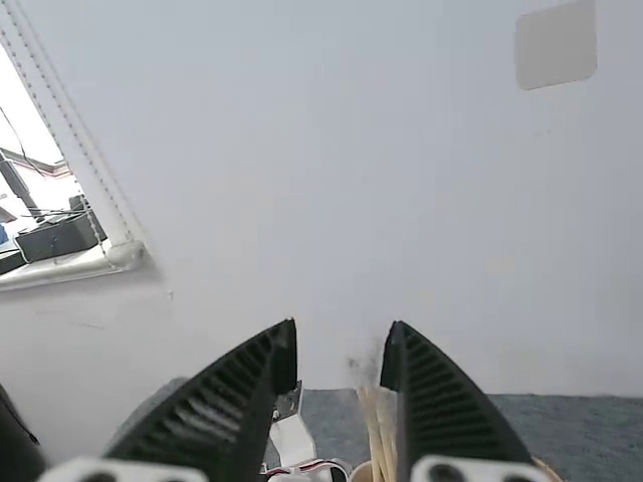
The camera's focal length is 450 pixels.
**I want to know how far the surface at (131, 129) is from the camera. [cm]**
54.1 cm

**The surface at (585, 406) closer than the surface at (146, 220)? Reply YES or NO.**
YES

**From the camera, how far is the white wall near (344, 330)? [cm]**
57.5 cm

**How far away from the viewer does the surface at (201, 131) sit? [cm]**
50.7 cm

